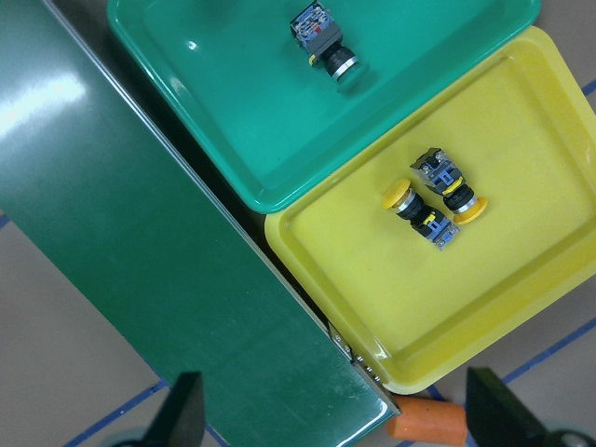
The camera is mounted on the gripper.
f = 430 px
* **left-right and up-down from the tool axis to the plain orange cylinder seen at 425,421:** right 127 mm and down 192 mm
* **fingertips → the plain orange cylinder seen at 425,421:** 381 mm
